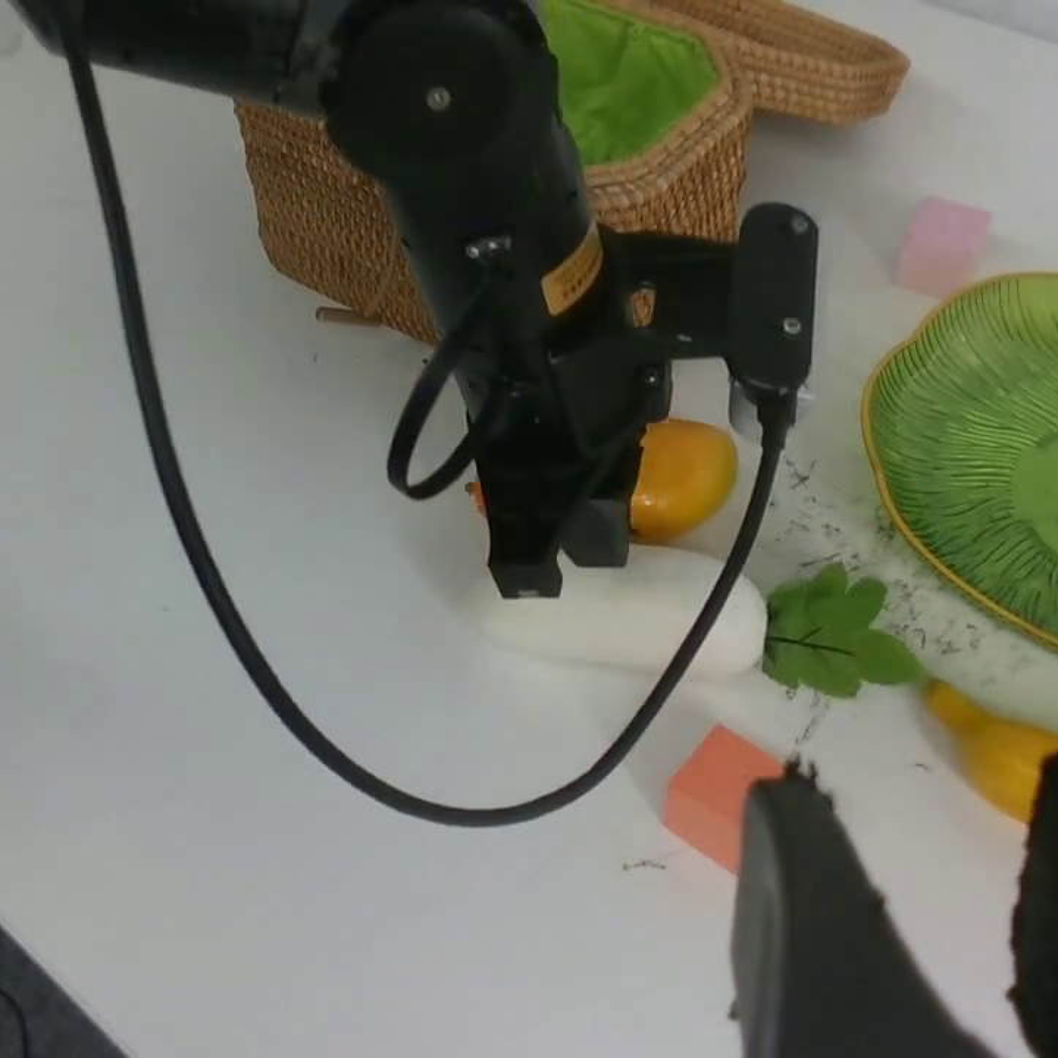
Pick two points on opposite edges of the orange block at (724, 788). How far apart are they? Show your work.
True size: about 4.8 cm
Edges: (689, 846), (752, 743)
Apparent size = sqrt((752 - 689)^2 + (846 - 743)^2) = 121 px
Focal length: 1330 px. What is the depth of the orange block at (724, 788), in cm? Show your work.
Distance = focal length * true size / apparent size = 1330 * 4.8 / 121 = 52.8 cm
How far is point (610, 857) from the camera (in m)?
0.529
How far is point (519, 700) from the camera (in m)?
0.581
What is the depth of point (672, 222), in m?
0.629
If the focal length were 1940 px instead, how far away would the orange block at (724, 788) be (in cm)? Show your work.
Distance = focal length * true size / apparent size = 1940 * 4.8 / 121 = 77.0 cm
